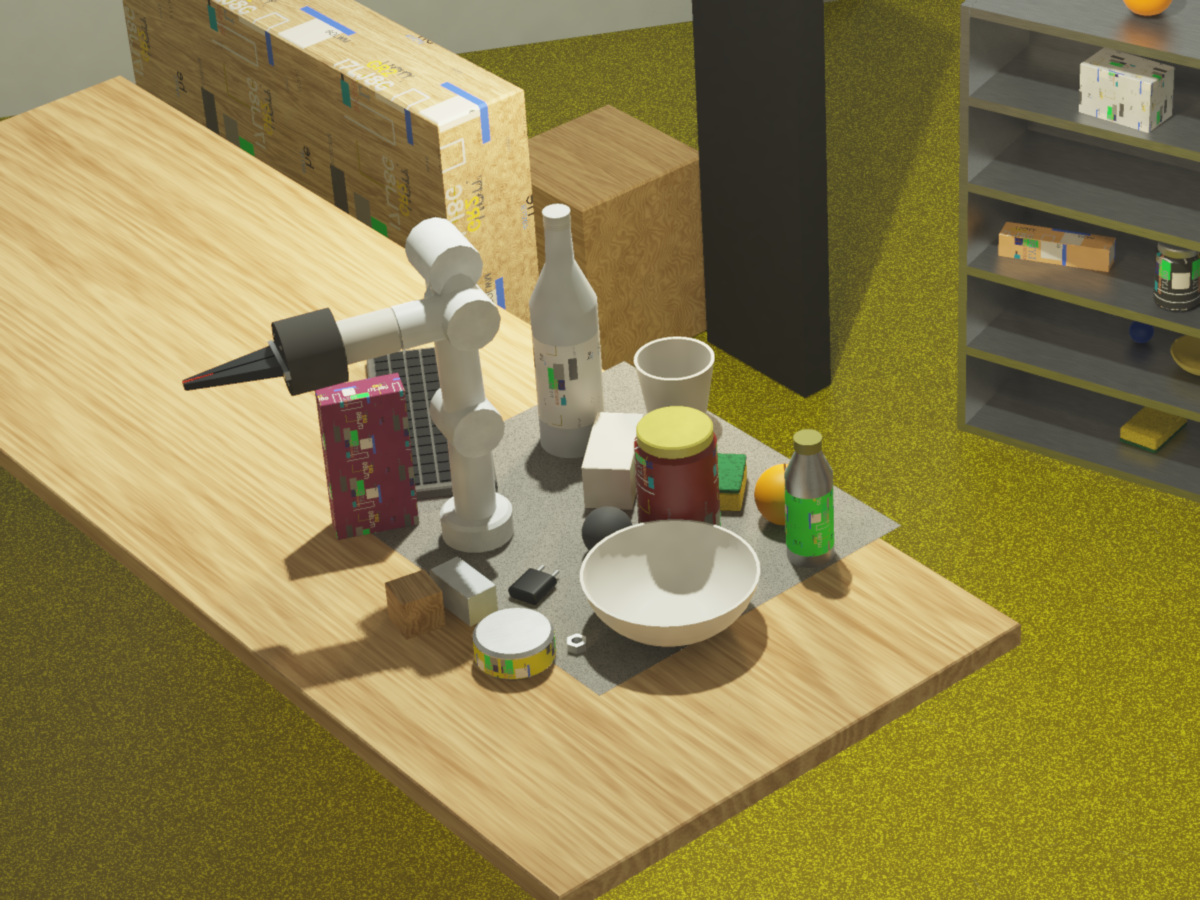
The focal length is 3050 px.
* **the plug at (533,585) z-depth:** 10.7 feet
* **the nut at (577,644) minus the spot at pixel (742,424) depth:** -6.3 feet
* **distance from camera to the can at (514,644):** 10.3 feet
